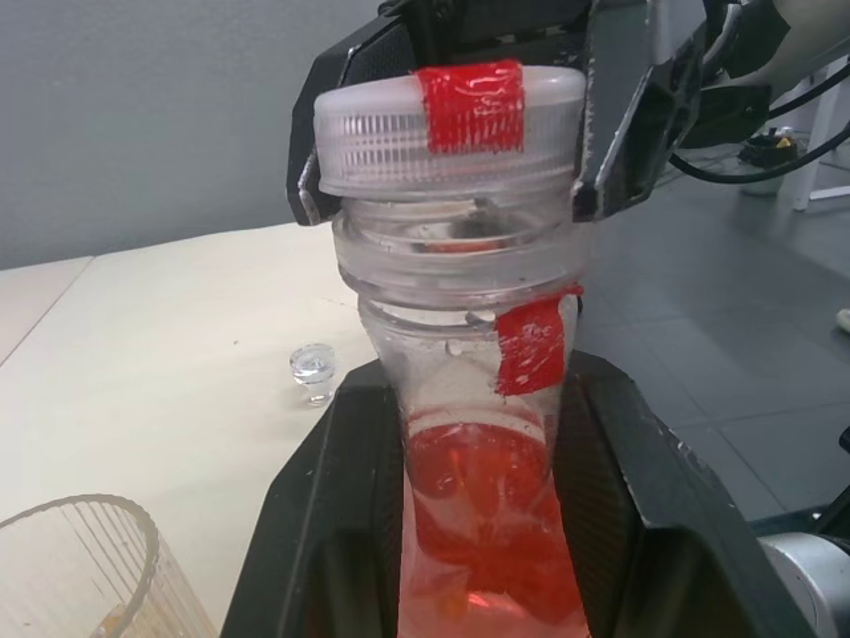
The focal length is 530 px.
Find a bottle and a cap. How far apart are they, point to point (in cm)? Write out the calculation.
Bottle: at (461, 249), depth ≈ 6.4 cm
Cap: at (381, 146), depth ≈ 6.1 cm
Offset in the image plane ≈ 1.5 cm
Depth offset = 6.4 - 6.1 = 0.3 cm
Total distance = √(offset in the image plane² + depth offset²) = √(1.5² + 0.3²) = 1.5 cm
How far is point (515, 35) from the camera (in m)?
0.122
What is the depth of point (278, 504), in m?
0.062
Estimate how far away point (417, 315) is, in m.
0.071
